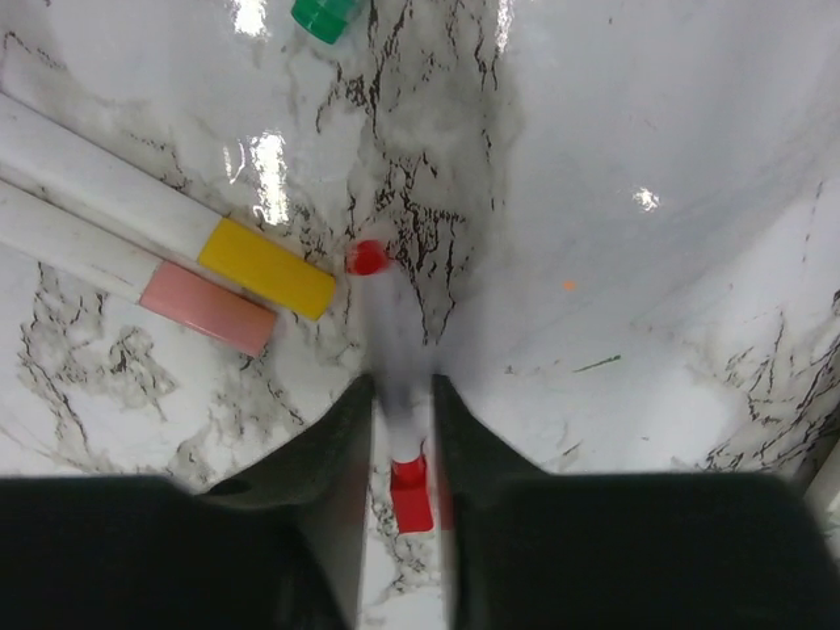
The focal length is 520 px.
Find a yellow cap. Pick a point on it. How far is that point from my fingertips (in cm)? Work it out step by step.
Where the fingertips would meet: pixel (402, 386), depth ≈ 14.9 cm
Yellow cap: pixel (265, 267), depth ≈ 11.9 cm
Ahead = object depth - fingertip depth = 11.9 - 14.9 = -3.0 cm
Right of the fingertips ≈ -3.0 cm
Down from the fingertips ≈ -3.1 cm
Total distance = √(ahead² + right² + down²) = √((-3.0)² + (-3.0)² + (-3.1)²) = 5.3 cm
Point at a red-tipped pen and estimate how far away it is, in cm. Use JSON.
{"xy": [390, 328], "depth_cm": 13.9}
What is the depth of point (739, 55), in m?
0.099
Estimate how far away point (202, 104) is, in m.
0.105
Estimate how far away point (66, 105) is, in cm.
10.5
